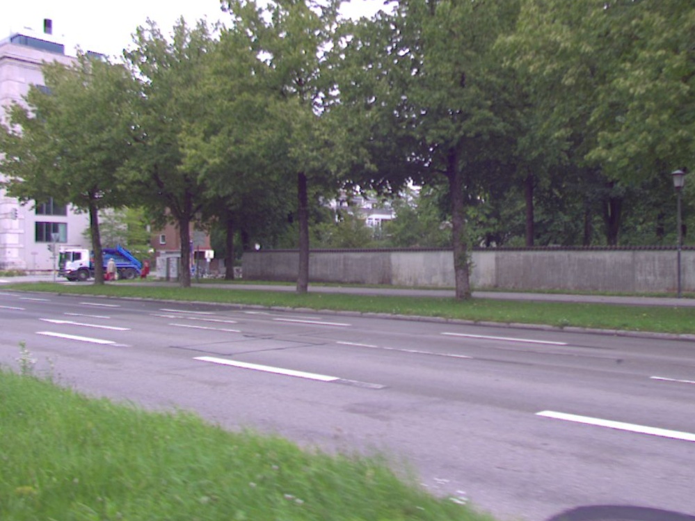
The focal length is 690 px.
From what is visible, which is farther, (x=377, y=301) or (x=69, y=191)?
(x=69, y=191)

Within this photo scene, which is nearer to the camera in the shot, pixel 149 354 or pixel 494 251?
pixel 149 354

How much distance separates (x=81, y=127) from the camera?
1414 inches

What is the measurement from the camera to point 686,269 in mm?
27445

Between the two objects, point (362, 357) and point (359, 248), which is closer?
point (362, 357)

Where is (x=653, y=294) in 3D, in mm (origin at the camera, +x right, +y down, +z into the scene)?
(10677, 1168, 23455)

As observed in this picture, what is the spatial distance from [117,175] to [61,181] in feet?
9.93

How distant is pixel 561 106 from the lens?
19.3 metres

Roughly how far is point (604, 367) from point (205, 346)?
677cm

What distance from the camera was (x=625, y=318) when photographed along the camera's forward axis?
646 inches

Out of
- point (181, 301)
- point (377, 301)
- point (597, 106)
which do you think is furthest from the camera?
point (181, 301)

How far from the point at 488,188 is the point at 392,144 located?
23345mm

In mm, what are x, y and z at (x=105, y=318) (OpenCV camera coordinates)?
(-6674, 1562, 19886)

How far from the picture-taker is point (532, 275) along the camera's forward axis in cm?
3234

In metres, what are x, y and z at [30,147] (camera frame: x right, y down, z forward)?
(-15.33, -5.34, 35.06)

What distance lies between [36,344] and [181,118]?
62.1 feet

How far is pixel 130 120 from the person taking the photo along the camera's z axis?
2918 centimetres

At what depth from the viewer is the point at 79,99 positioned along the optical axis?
31381 mm

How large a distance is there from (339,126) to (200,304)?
10.2 meters

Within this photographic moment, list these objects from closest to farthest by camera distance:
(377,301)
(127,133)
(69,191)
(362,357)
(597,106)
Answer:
1. (362,357)
2. (597,106)
3. (377,301)
4. (127,133)
5. (69,191)

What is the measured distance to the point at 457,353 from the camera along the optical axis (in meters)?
11.5

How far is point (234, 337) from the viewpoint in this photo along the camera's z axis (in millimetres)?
14353

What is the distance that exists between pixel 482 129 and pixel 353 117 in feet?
11.8
